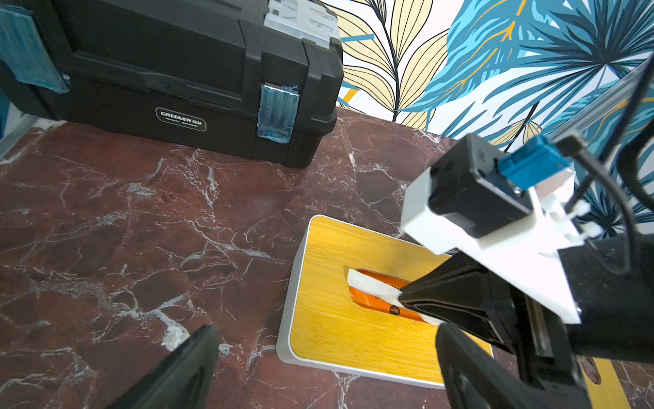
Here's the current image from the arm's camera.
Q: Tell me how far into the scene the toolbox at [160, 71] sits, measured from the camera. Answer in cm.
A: The toolbox at [160, 71] sits about 25.7 centimeters away.
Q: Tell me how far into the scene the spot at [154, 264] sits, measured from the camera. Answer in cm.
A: The spot at [154, 264] sits about 26.0 centimeters away.
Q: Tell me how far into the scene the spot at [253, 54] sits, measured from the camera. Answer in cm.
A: The spot at [253, 54] sits about 24.9 centimeters away.
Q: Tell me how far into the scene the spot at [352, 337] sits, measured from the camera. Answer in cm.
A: The spot at [352, 337] sits about 19.8 centimeters away.
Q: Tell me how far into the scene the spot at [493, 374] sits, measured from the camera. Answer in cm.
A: The spot at [493, 374] sits about 6.6 centimeters away.
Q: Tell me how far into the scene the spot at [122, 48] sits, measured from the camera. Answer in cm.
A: The spot at [122, 48] sits about 23.9 centimeters away.
